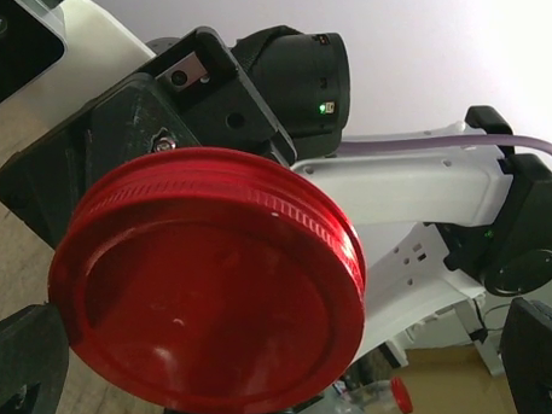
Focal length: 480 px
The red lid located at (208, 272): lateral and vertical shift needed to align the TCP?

Left by 14 millimeters; up by 16 millimeters

